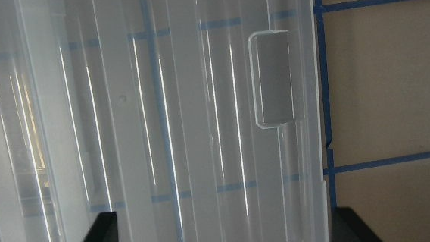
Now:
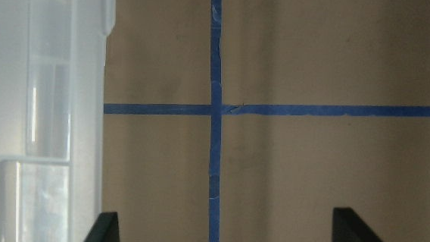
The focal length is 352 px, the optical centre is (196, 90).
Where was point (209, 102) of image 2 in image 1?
[144, 30]
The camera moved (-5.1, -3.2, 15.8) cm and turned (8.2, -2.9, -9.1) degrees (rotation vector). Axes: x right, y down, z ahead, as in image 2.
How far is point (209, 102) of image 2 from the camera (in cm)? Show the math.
In image 1: (144, 30)
Lens distortion: small
Without the rotation = (144, 30) rotated by (-8.2, 2.9, 9.1) degrees = (169, 75)
Shift in x = 169 - 209 = -40 px
Pixels from centre = 169 - 196 = -27 px
Depth = (focal length × move right - pixels from centre × move ahead) / shift = (352 × (-5.1) - (-27) × 15.8) / (-40) = (-1795.2 - (-426.6)) / (-40) = -1368.6 / (-40) = 34.2 cm
